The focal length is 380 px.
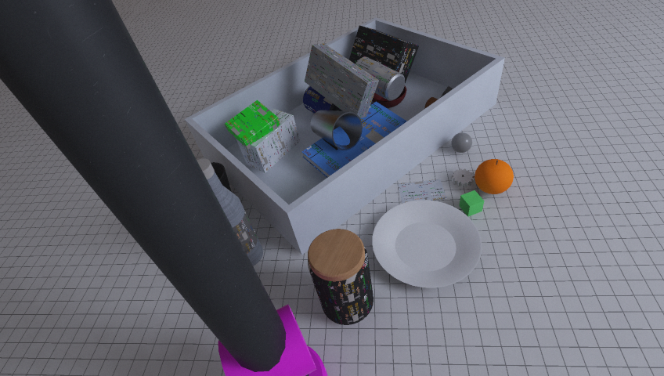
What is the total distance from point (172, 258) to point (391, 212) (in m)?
0.50

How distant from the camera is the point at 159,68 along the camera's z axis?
4.336 ft

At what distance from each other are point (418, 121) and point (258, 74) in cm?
64.5

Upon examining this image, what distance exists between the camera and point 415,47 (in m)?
0.94

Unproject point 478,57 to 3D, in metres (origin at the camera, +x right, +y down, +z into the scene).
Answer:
(0.336, -0.298, 0.873)

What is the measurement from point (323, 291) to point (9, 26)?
0.44 meters

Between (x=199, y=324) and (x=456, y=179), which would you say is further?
(x=456, y=179)

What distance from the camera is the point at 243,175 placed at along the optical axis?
712 mm

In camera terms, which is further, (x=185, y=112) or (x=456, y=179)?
(x=185, y=112)

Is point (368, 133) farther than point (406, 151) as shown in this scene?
Yes

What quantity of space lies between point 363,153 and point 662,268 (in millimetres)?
499

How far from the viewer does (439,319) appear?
584mm

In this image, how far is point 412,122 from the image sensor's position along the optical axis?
729 millimetres

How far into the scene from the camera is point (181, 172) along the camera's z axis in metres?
0.24

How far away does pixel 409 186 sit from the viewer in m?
0.78

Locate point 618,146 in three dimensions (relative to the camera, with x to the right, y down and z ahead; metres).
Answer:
(0.580, -0.085, 0.774)

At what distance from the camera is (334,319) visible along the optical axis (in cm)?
58.7
